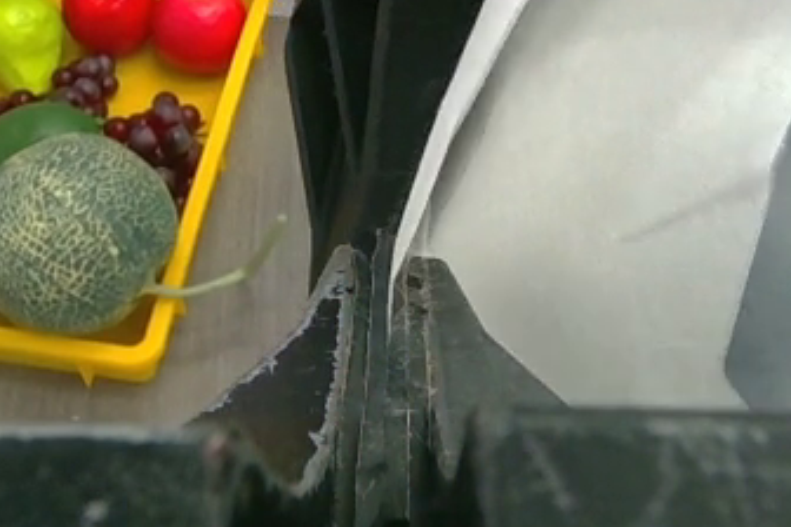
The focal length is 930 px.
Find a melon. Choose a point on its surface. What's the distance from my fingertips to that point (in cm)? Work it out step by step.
Where the fingertips would meet: pixel (390, 271), depth ≈ 14.9 cm
Melon: pixel (71, 222), depth ≈ 50.5 cm
Forward = object depth - fingertip depth = 50.5 - 14.9 = 35.6 cm
Right of the fingertips ≈ -18.3 cm
Down from the fingertips ≈ 1.7 cm
Total distance = √(forward² + right² + down²) = √(35.6² + (-18.3)² + 1.7²) = 40.1 cm
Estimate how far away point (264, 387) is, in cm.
8.9
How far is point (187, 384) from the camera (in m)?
0.604
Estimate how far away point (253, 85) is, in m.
0.769
